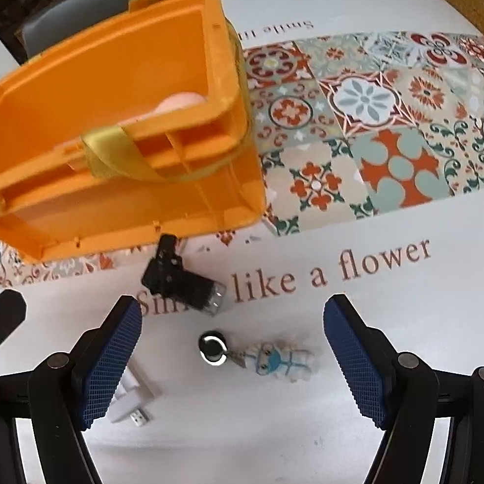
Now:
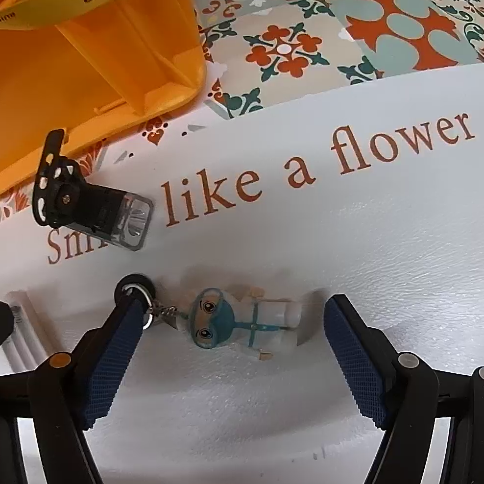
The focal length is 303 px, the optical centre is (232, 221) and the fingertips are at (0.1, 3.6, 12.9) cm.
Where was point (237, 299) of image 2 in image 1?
[280, 348]
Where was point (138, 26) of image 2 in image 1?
[233, 174]
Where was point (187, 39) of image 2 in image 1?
[255, 175]
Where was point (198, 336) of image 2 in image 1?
[259, 368]
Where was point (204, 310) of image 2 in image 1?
[264, 354]
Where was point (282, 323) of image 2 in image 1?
[304, 363]
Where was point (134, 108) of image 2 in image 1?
[217, 221]
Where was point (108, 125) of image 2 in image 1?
[195, 227]
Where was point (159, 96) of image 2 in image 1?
[234, 214]
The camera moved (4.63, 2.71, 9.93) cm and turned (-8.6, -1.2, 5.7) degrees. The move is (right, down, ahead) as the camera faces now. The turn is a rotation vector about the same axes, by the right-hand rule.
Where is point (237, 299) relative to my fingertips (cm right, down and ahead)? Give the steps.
Match in image 1: (280, 348)
Lens distortion: too large to triangulate
Estimated depth ≈ 12.0 cm
Right of the camera = (x - centre x) * depth / focal length = (237 - 232) * 12.0 / 303 = 0.2 cm
Down from the camera = (y - centre y) * depth / focal length = (299 - 221) * 12.0 / 303 = 3.1 cm
From the fingertips = (right, down, depth) - fingertips = (0.2, 3.1, 12.0) - (0.1, 3.6, 12.9) = (0.1, -0.5, -0.9) cm
Between the fingers? yes
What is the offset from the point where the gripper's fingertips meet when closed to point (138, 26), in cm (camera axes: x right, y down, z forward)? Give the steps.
Match in image 1: (233, 174)
Lens distortion: too large to triangulate
Estimated depth ≈ 12.0 cm
Right of the camera ≈ -4.6 cm
Down from the camera ≈ -9.5 cm
From the fingertips = (right, down, depth) - fingertips = (-4.6, -9.5, 12.0) - (0.1, 3.6, 12.9) = (-4.7, -13.1, -0.9) cm
Between the fingers? no
